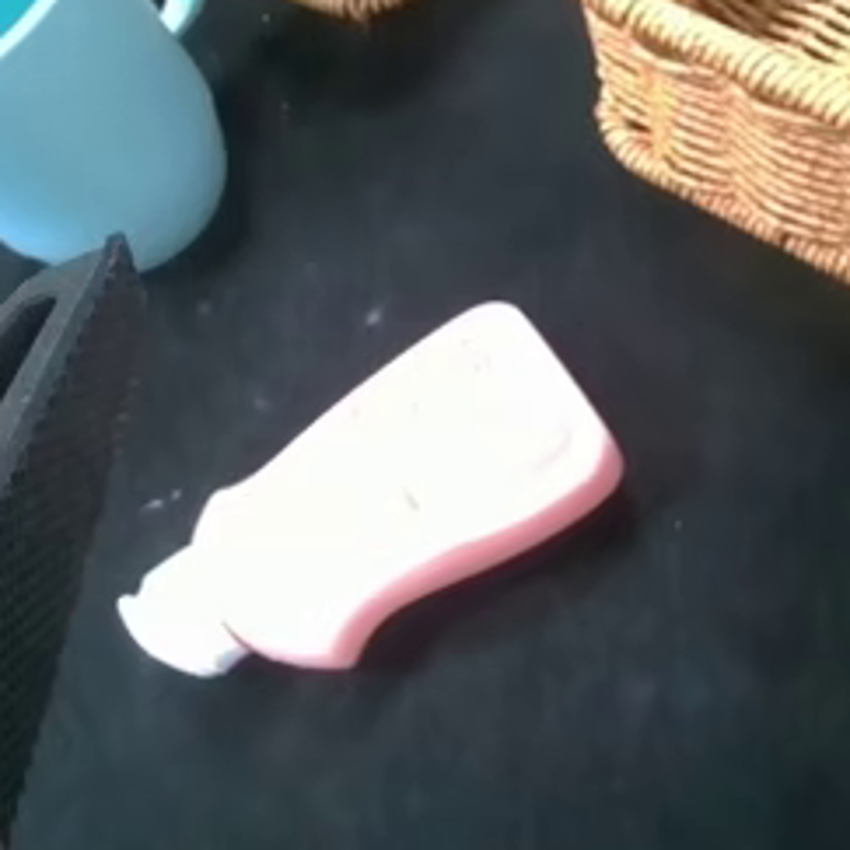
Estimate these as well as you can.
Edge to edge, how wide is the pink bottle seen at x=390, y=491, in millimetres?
47
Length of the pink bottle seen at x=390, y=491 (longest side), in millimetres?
112
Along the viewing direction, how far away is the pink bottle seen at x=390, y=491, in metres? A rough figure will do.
0.25
